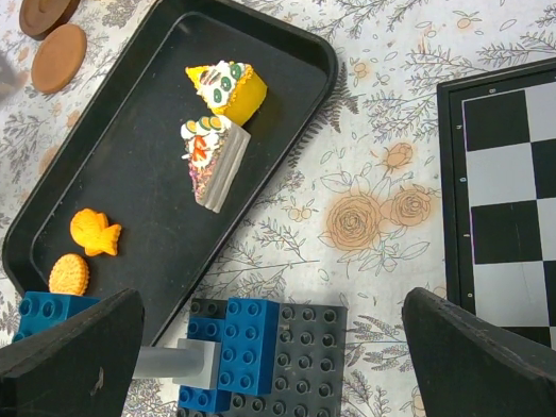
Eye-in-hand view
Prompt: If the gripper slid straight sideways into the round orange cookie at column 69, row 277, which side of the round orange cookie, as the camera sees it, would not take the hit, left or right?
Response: left

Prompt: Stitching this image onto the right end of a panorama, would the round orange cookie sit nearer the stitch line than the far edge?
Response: yes

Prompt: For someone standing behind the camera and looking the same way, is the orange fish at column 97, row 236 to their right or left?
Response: left

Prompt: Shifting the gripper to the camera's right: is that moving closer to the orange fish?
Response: no

